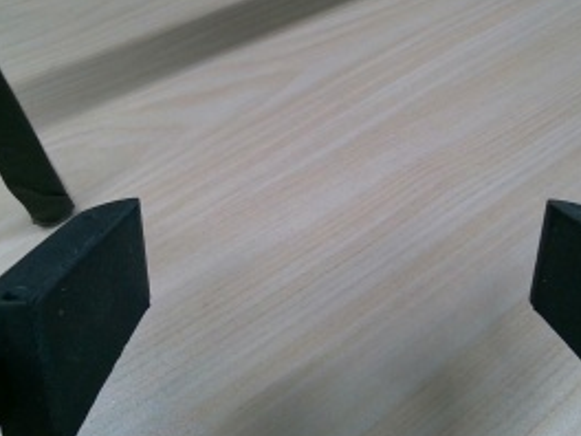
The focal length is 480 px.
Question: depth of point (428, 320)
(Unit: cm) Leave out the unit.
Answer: 13.0

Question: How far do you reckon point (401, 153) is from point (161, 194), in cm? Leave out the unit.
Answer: 8.6

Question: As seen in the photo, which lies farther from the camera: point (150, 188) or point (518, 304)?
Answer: point (150, 188)

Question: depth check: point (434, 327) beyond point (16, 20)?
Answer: no

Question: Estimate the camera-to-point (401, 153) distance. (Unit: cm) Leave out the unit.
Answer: 17.1

